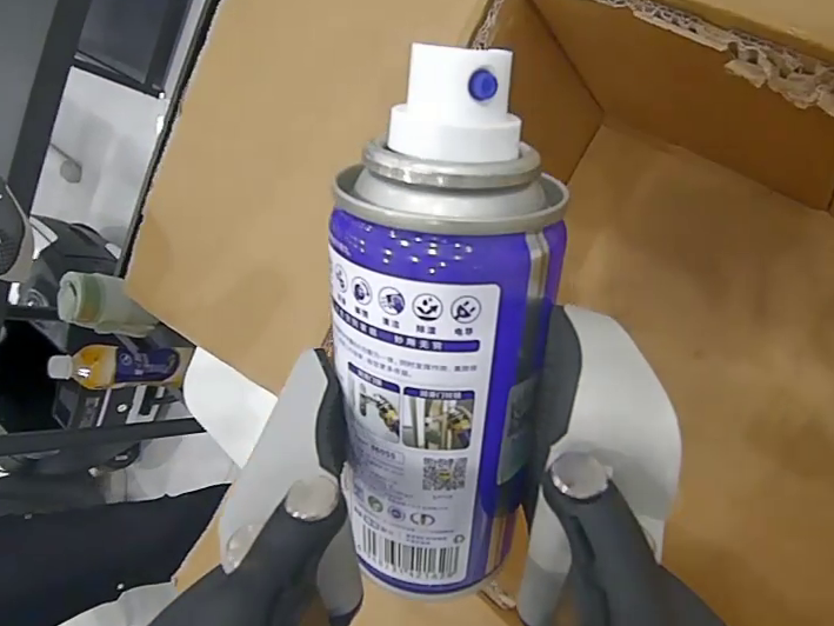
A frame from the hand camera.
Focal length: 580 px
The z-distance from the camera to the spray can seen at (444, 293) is 9.1 cm.
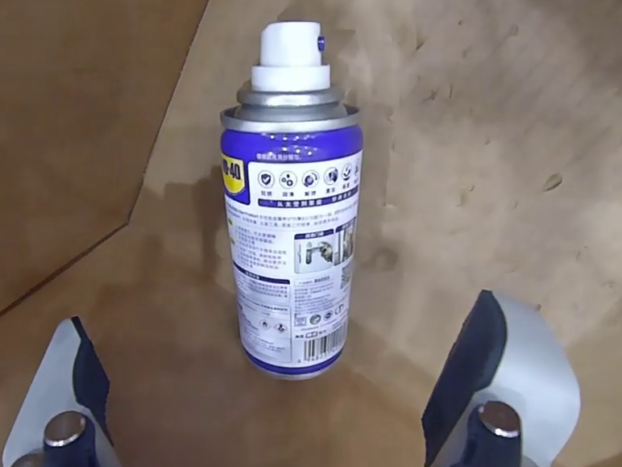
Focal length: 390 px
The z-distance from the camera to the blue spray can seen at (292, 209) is 11.3 cm.
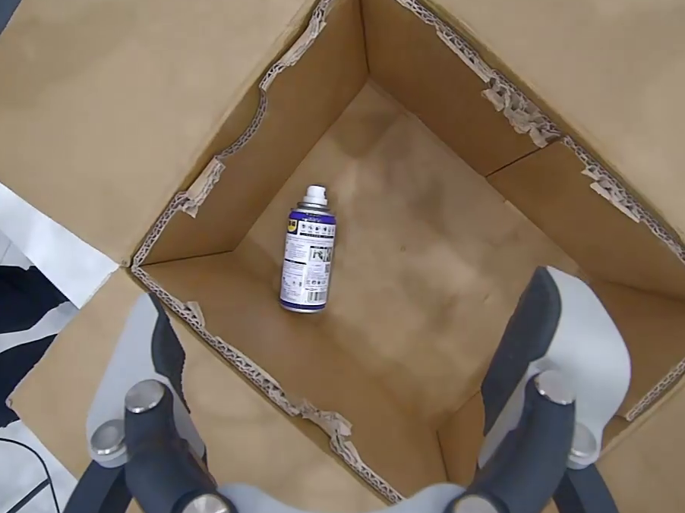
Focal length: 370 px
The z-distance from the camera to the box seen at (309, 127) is 31.8 cm.
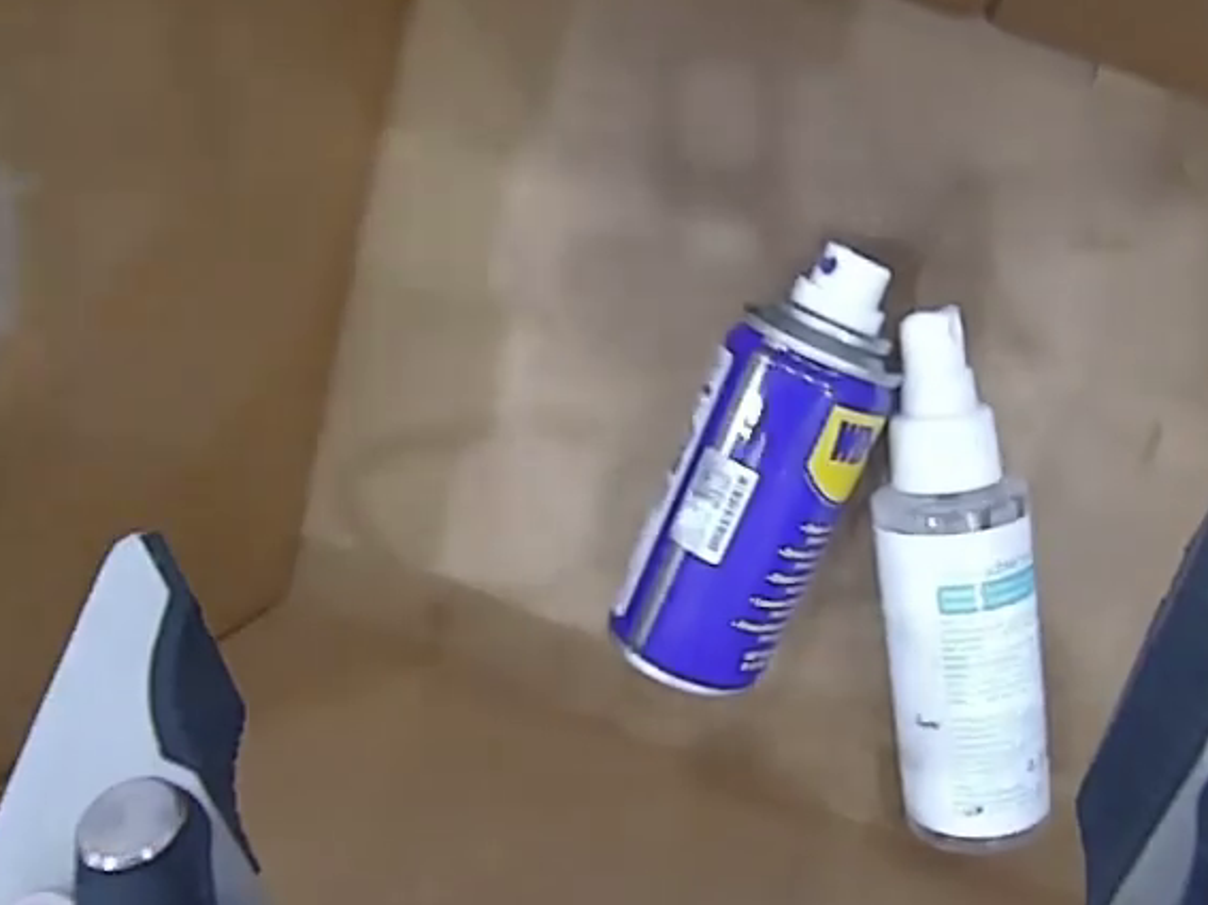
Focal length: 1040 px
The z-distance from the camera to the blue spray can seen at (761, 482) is 24.9 cm.
